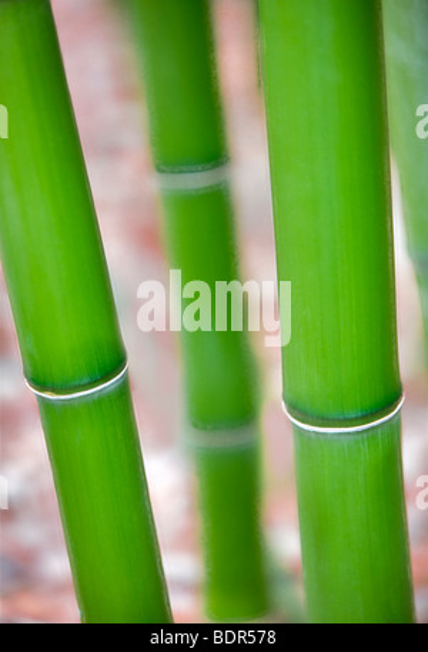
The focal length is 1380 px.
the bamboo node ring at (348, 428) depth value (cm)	52.7
